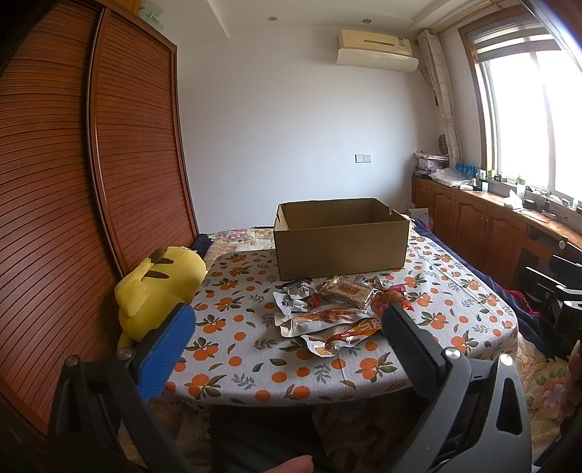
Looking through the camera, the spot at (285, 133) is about 203.3cm away.
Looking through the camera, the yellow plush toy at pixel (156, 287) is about 60.7cm away.
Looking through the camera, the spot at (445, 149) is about 188.7cm away.
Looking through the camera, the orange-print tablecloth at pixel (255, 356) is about 31.1cm away.
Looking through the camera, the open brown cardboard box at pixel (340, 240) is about 46.7cm away.
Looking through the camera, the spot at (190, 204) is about 130.1cm away.
